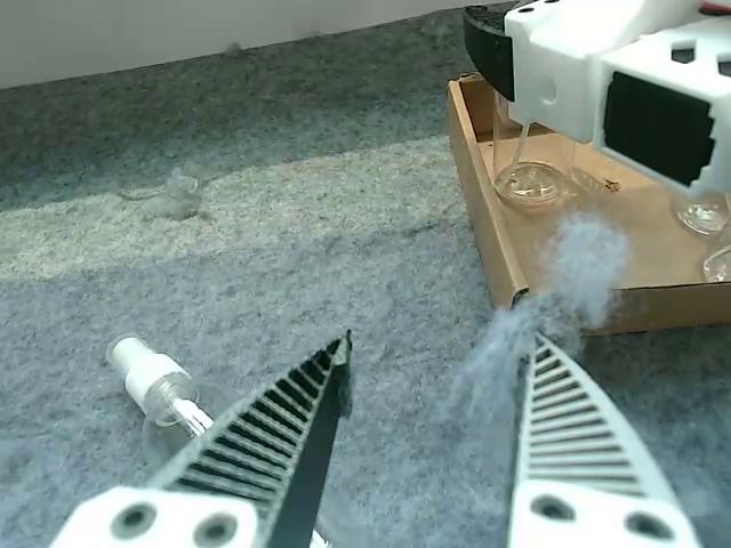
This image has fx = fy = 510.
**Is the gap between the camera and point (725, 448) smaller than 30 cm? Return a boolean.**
true

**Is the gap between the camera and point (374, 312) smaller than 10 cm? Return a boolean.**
false

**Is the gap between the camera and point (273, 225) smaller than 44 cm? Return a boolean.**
true

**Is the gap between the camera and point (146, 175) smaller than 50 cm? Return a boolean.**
true

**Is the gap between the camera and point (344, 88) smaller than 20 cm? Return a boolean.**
false

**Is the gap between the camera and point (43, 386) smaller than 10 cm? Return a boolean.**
false

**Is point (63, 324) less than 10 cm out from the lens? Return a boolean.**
false

